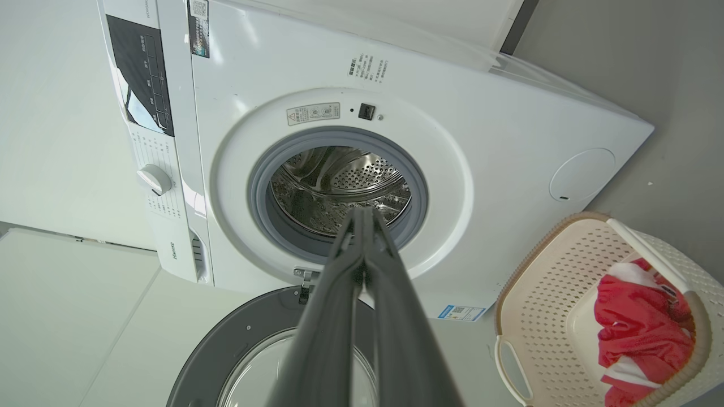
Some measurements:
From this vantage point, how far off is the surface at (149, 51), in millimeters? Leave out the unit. 363
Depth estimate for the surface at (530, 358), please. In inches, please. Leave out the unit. 19.4
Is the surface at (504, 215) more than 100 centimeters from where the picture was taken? Nope
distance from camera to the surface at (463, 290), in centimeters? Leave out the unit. 69.0
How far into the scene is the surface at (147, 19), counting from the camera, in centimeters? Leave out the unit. 33.9
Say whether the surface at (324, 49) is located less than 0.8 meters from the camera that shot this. Yep
